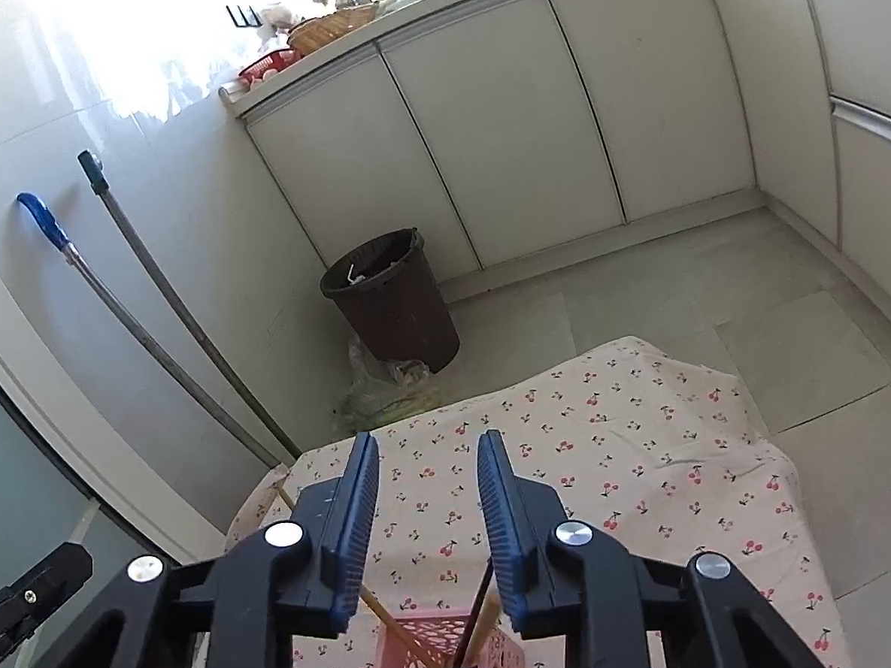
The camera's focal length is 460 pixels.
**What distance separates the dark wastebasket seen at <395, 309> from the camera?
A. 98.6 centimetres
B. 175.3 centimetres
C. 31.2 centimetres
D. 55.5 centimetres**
A

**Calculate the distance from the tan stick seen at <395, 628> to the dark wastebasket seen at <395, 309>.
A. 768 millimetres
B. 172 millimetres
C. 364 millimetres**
A

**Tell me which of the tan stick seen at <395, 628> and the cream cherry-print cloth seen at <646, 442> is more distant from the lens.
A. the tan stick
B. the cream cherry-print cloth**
B

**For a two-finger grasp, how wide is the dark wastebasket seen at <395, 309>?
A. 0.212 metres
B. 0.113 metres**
A

